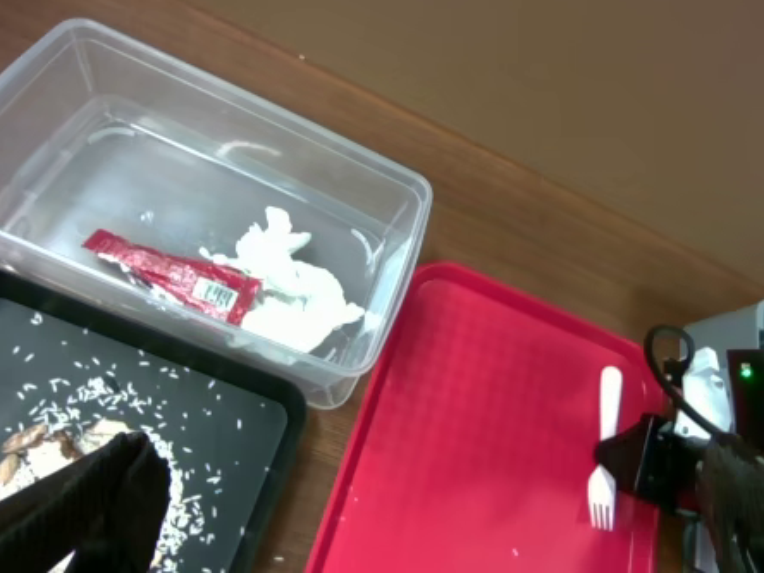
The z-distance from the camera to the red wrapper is 443 millimeters.
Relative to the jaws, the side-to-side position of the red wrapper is 178 millimeters to the left.
